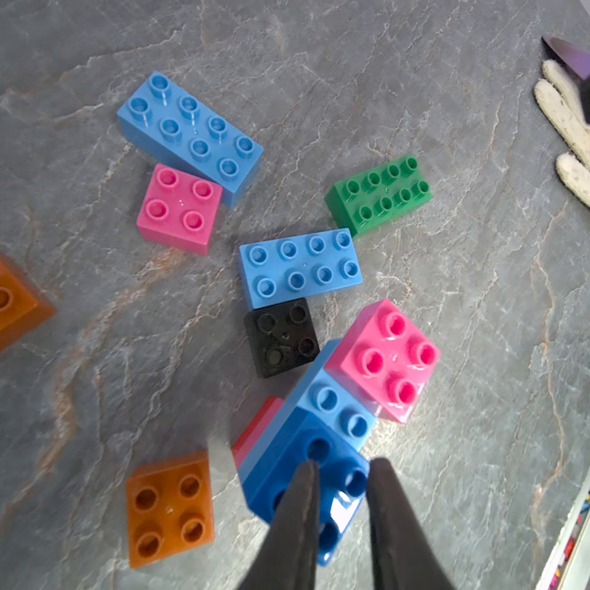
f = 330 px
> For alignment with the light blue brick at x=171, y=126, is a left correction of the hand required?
yes
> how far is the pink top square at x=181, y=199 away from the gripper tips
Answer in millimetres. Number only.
139
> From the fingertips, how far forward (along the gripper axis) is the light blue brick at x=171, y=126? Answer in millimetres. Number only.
123
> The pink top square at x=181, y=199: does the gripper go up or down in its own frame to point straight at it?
up
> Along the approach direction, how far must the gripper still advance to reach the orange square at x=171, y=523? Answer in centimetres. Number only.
1.9
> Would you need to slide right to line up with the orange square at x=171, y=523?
no
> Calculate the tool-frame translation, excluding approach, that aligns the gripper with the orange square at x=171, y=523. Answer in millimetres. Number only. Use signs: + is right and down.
[-69, 54]
